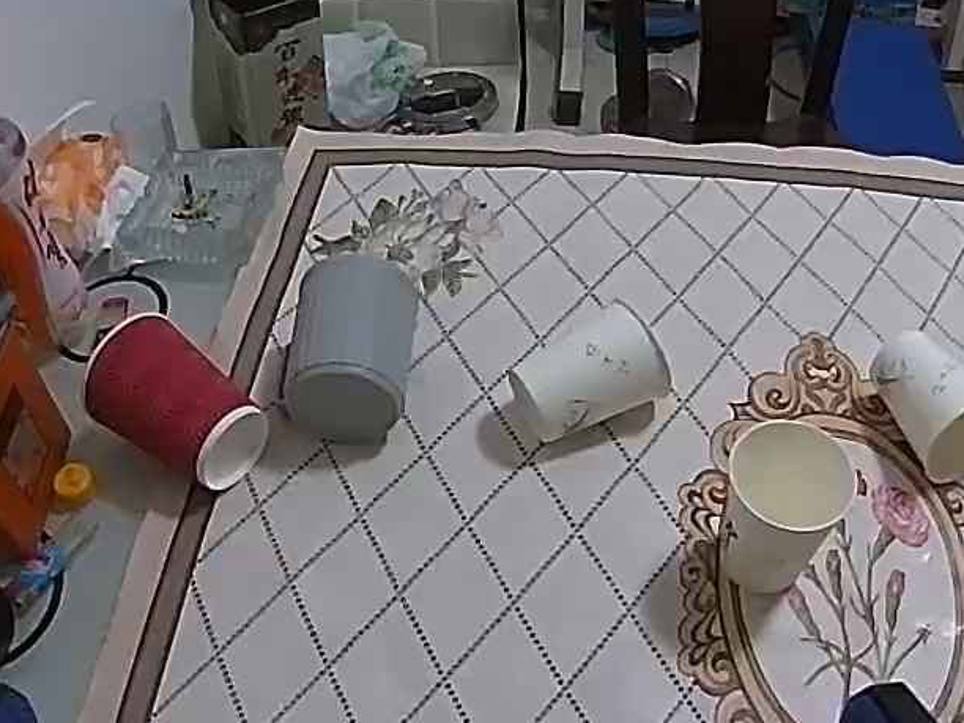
| patterned tablecloth position in the image | (473, 693) |
| the grey cup at (350, 370) measured width | 0.079 metres. |
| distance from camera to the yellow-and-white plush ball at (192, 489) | No yellow-and-white plush ball visible. |
| pixel of the red cup | (169, 402) |
| range to the cream paper cup at (783, 504) | 0.501 metres. |
